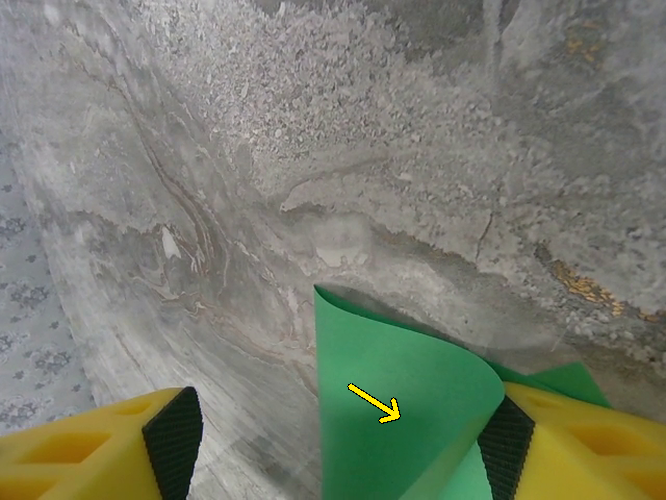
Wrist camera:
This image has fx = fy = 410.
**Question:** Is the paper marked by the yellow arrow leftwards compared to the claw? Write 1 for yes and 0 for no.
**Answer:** 0

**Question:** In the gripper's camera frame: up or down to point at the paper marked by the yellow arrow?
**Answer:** down

